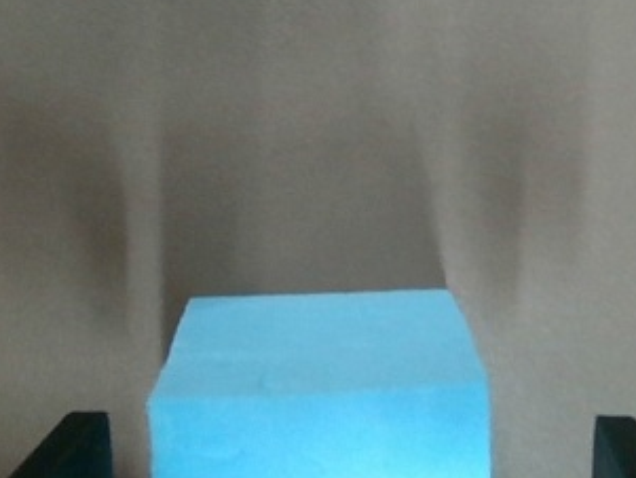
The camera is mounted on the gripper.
Prompt: Let me check the distance from the point at column 527, row 108 to the light blue block near column 324, row 472.
a: 9.8 centimetres
b: 2.7 centimetres
c: 5.1 centimetres
Response: a

Prompt: Give me the range from the camera to the light blue block near column 324, row 472.
a: 9.0 centimetres
b: 13.2 centimetres
Response: b

Prompt: How far does the point at column 396, row 210 lie from the point of view of this shot?
a: 19.2 centimetres
b: 9.3 centimetres
Response: a

Prompt: Need depth of the point at column 66, row 17 from the camera.
a: 9.4 centimetres
b: 18.3 centimetres
Response: b

